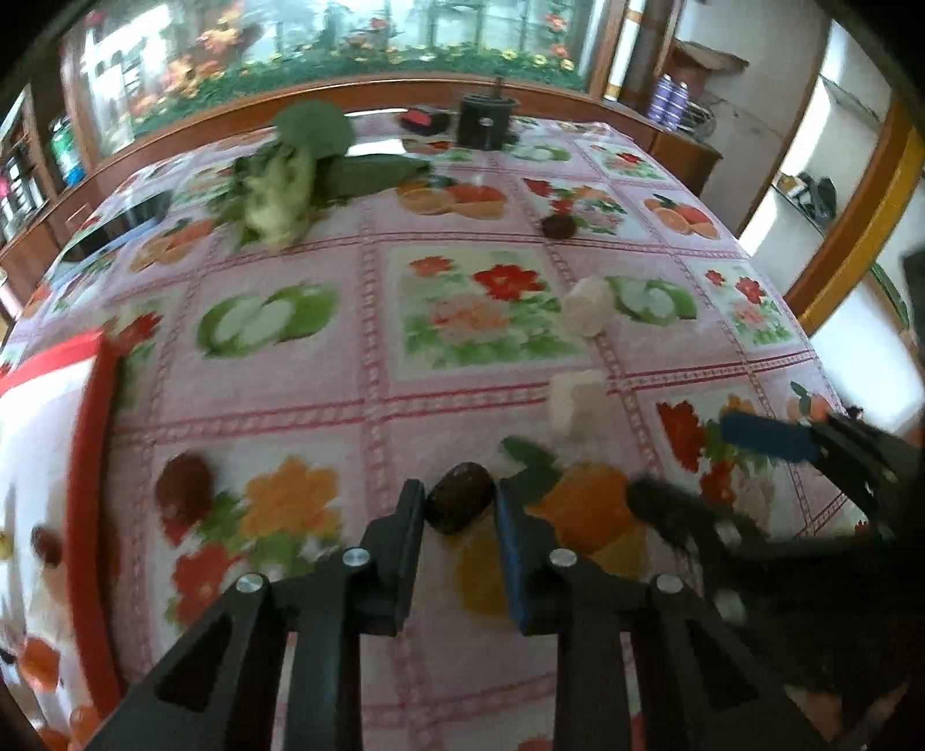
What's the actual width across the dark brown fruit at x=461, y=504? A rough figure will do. roughly 2 cm
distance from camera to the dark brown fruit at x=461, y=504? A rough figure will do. About 11 cm.
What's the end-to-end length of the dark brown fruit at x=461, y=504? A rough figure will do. Around 3 cm, longest side.
